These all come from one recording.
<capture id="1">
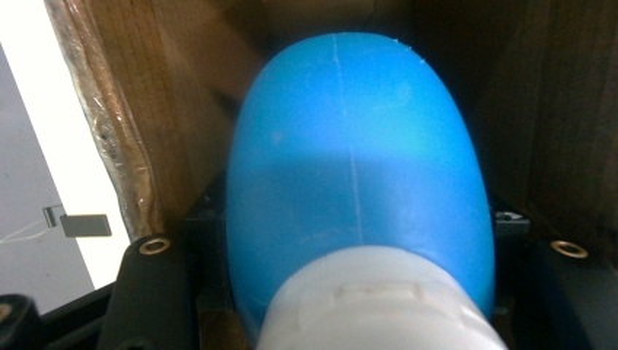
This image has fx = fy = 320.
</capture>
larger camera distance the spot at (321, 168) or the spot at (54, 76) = The spot at (54, 76).
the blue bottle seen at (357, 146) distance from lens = 7.0 centimetres.
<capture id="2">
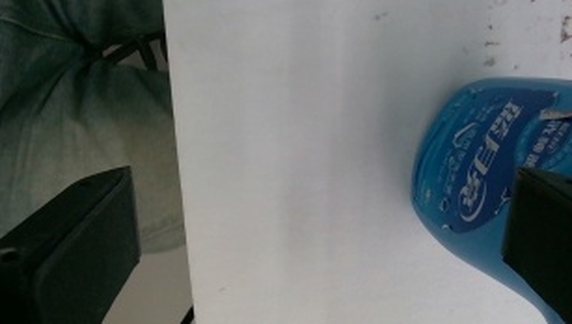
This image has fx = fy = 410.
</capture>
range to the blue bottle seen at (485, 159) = 16.9 centimetres.
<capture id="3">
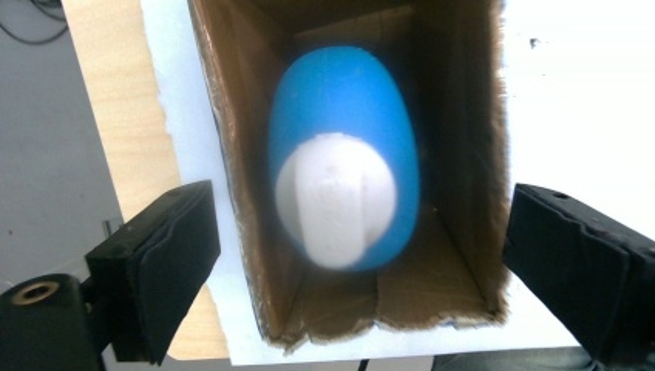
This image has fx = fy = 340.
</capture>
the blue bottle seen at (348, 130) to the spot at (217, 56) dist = 5.9 centimetres.
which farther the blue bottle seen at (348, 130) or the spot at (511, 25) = The spot at (511, 25).
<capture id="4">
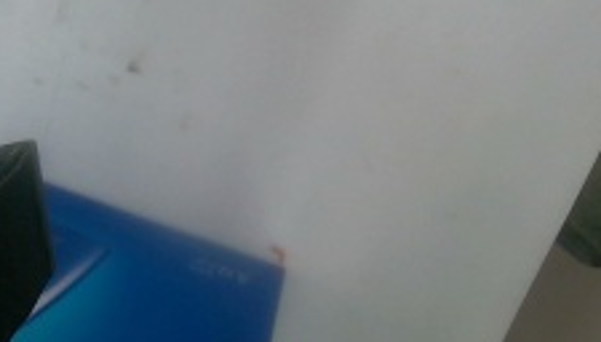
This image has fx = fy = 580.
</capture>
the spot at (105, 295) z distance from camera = 26.2 centimetres.
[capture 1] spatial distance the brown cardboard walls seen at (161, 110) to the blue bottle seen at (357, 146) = 4.7 centimetres.
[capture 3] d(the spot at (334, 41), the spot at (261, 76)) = 11.5 centimetres.
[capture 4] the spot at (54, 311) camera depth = 23.8 centimetres.
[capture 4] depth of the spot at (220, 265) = 32.5 centimetres.
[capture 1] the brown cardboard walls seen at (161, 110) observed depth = 7.6 centimetres.
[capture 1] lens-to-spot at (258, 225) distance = 7.1 centimetres.
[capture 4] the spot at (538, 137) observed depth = 32.0 centimetres.
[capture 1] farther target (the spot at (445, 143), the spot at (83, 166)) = The spot at (83, 166).
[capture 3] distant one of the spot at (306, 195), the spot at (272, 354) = The spot at (272, 354).
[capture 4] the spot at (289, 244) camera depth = 34.6 centimetres.
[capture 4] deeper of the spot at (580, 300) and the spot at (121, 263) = The spot at (580, 300).
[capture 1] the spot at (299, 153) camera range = 7.1 centimetres.
